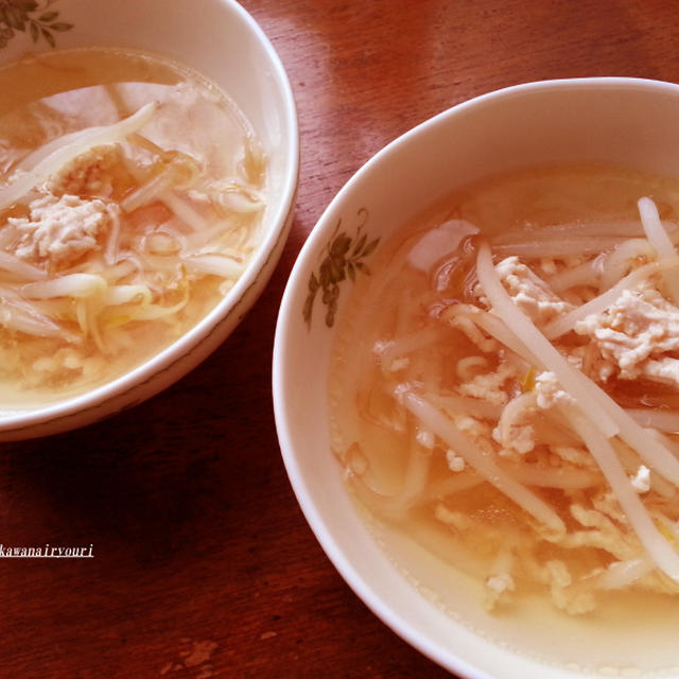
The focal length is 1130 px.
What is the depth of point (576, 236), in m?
0.32
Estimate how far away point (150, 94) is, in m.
0.35
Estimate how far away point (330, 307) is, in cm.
30.0
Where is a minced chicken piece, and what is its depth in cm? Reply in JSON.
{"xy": [61, 229], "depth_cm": 32.1}
